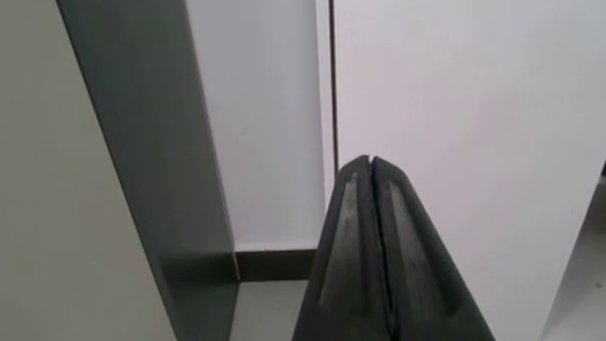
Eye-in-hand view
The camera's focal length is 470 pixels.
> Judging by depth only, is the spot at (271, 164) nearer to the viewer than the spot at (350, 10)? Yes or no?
No
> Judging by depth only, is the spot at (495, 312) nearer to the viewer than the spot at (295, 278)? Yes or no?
Yes
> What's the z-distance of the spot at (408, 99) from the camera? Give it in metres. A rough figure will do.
0.35
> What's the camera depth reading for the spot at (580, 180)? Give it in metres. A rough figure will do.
0.39
